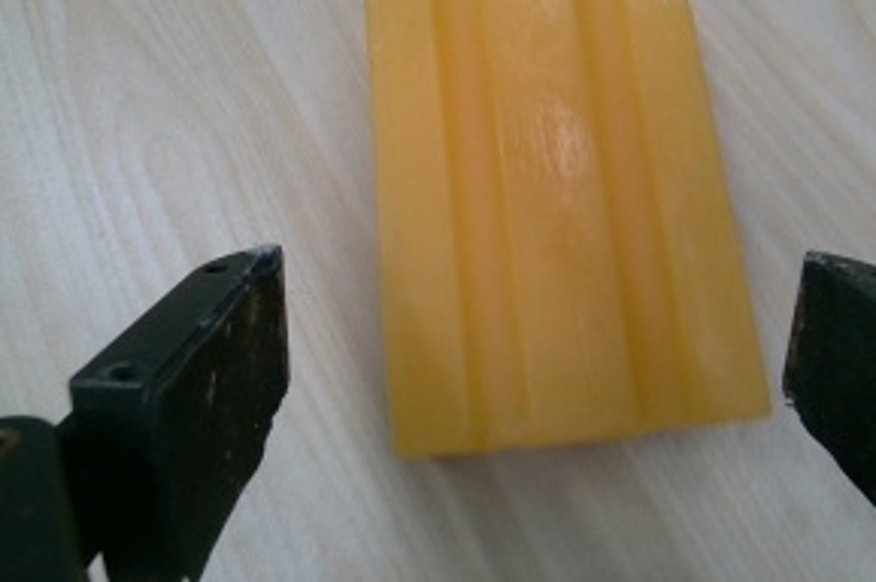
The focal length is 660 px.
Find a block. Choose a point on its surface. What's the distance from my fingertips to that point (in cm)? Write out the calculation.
Where the fingertips would meet: pixel (523, 283), depth ≈ 11.2 cm
Block: pixel (559, 189), depth ≈ 13.3 cm
Ahead = object depth - fingertip depth = 13.3 - 11.2 = 2.1 cm
Right of the fingertips ≈ 0.9 cm
Down from the fingertips ≈ -1.7 cm
Distance = √(ahead² + right² + down²) = √(2.1² + 0.9² + (-1.7)²) = 2.8 cm
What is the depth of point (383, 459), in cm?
14.9
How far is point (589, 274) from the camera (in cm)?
13.0
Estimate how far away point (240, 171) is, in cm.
16.5
